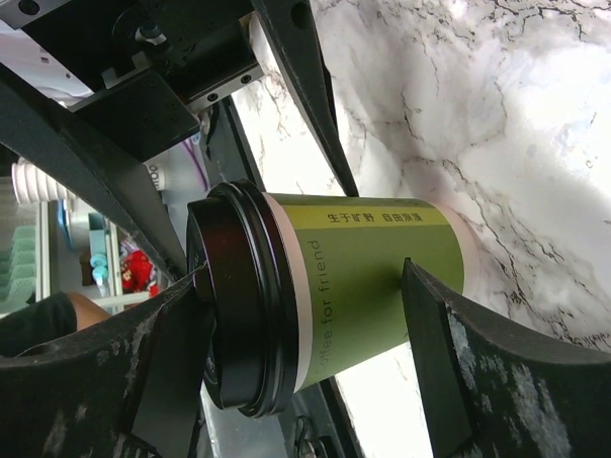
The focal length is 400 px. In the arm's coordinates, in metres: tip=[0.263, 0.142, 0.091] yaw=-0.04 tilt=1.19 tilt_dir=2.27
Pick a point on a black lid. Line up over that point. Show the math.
Black lid: pixel (233, 231)
Spot straight below the gripper: (463, 252)
Gap right in the image ~ 0.001 m
Gap up in the image ~ 0.020 m
Image right, in the arm's axes = (cos(yaw), sin(yaw)) = (cos(-0.04), sin(-0.04)) = (0.999, -0.040)
Image up, in the arm's axes = (-sin(yaw), cos(yaw)) = (0.040, 0.999)
Move = gap right * image right + gap up * image up = 0.001 * (0.999, -0.040) + 0.020 * (0.040, 0.999) = (0.002, 0.020) m
Target = tip + move = (0.263, 0.142) + (0.002, 0.020) = (0.265, 0.162) m
Distance to move = sqrt(0.002**2 + 0.020**2) = 0.02010 m
Lined up already (within 0.02 m)? 0.02010 >= 0.02, so no
